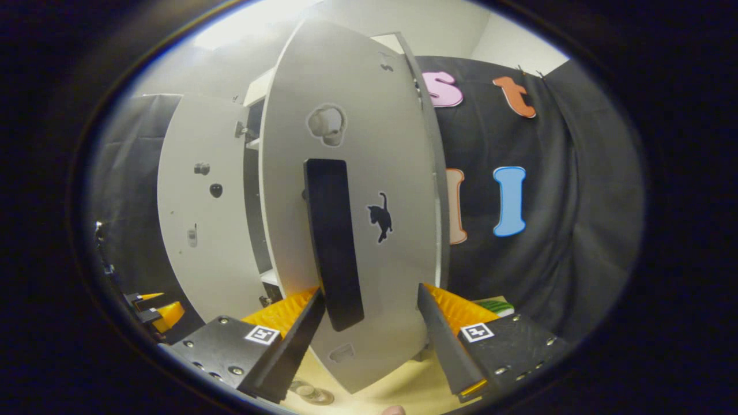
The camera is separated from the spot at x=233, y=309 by 326 mm.
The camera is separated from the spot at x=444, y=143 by 586 mm.
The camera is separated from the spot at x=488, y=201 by 575 mm.
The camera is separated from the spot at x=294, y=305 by 104 mm.
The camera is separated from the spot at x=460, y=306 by 97 mm.
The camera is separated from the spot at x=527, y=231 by 536 mm.
